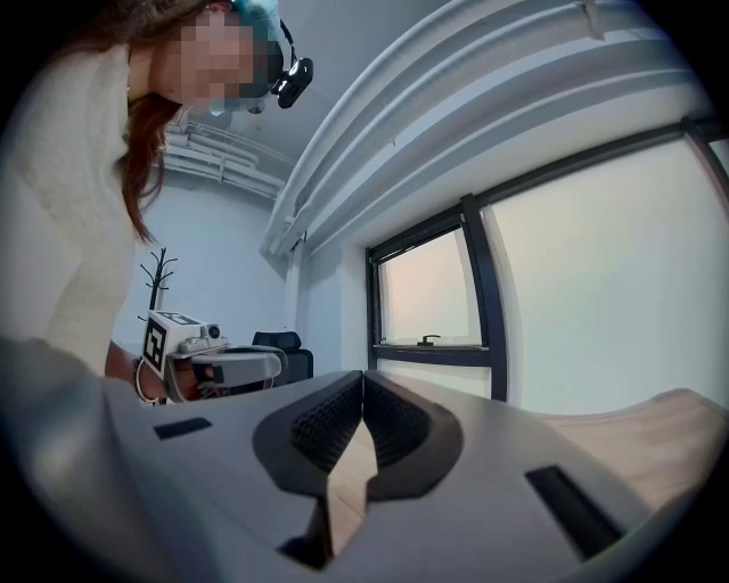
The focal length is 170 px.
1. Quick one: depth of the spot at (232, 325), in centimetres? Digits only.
162.3
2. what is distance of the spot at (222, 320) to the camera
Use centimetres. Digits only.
155.6
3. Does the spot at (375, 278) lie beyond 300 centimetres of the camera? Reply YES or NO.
NO.
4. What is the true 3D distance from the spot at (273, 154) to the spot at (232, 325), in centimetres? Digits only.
212.5
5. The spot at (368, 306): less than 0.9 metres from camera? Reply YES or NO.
NO.
